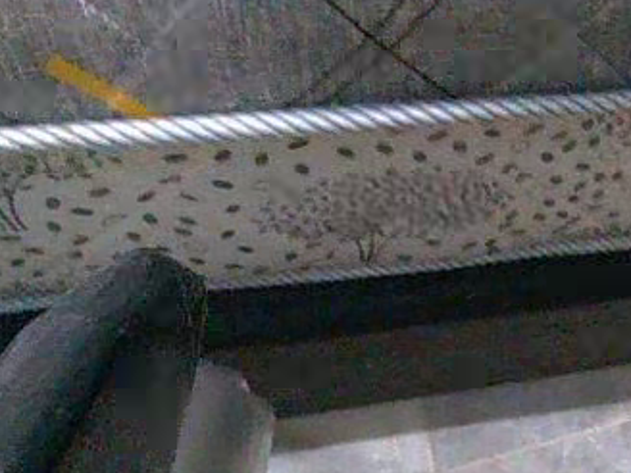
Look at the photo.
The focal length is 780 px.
Q: Depth to pixel (535, 83), please. (in inches) Number only.
A: 10.8
Q: what is distance of pixel (397, 302) to the camera
(in inches) Number only.
A: 16.7
Q: Which has the larger distance to the camera, pixel (260, 91) or pixel (508, 260)?
A: pixel (508, 260)
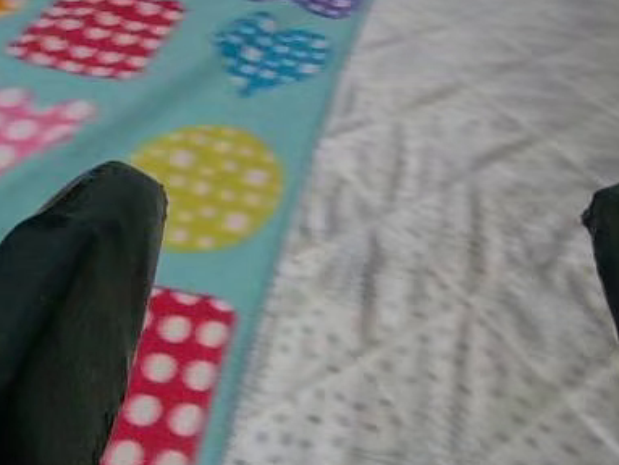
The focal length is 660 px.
Q: Depth to pixel (385, 370), please. (in inches) Number only.
A: 18.6
Q: what is distance of pixel (209, 452) to the camera
(in inches) Number only.
A: 16.6
Q: Which has the larger distance to the camera, pixel (115, 213) or pixel (117, 65)?
A: pixel (117, 65)
